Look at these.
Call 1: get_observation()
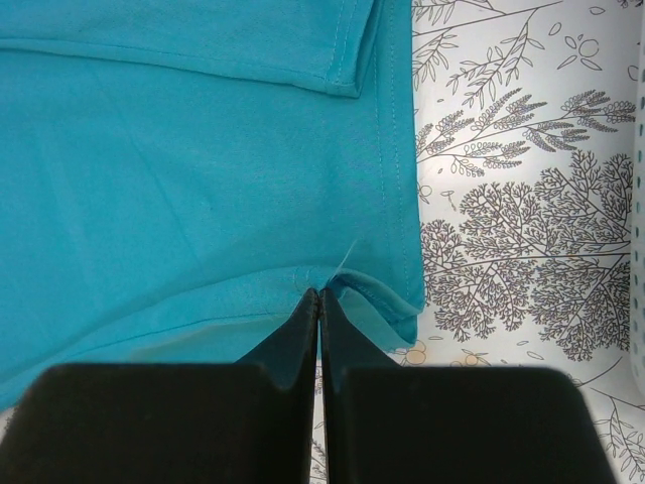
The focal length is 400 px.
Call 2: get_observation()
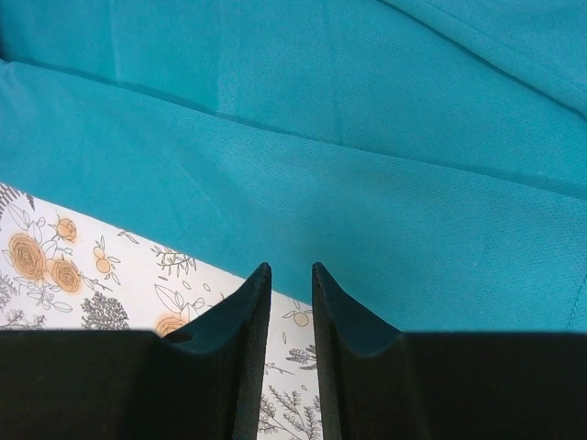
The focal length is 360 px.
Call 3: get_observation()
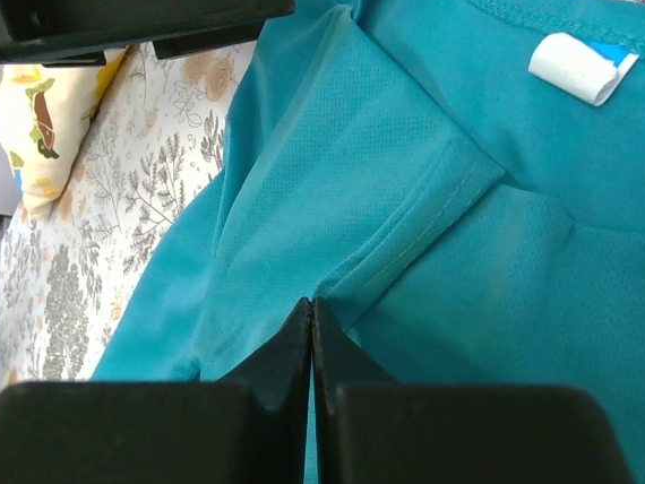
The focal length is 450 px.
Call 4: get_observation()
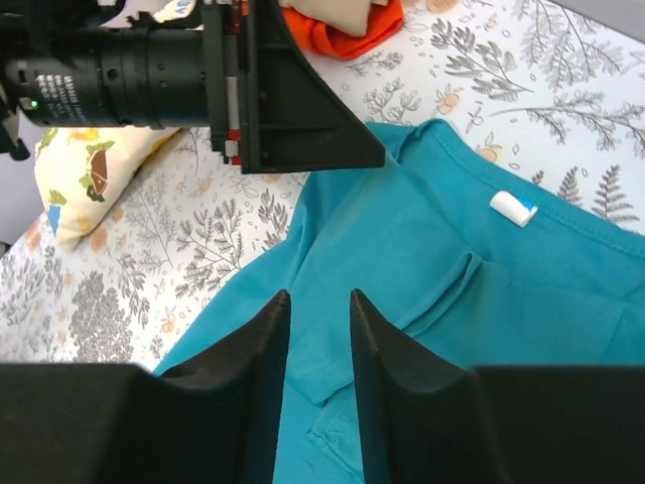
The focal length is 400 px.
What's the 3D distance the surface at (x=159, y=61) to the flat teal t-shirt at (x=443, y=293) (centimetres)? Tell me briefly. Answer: ~20.2cm
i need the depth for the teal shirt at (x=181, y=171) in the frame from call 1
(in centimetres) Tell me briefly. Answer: 22.9cm.
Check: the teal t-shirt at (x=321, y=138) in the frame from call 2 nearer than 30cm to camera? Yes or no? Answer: yes
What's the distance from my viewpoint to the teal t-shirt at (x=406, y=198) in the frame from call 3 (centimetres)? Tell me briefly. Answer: 14.3cm from the camera.
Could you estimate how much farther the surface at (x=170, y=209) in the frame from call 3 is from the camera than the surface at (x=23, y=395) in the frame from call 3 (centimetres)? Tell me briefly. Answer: About 25.1cm.
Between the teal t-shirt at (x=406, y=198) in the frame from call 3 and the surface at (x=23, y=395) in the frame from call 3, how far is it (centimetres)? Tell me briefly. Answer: Roughly 12.3cm.
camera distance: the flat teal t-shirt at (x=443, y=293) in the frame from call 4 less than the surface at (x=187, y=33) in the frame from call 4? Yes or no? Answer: no
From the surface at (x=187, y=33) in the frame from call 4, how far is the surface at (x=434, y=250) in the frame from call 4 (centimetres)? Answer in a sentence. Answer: The distance is about 18.4cm.
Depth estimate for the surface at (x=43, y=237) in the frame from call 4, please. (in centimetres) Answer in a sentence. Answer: The depth is 56.1cm.
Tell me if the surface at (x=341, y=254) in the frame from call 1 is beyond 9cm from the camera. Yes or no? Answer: yes
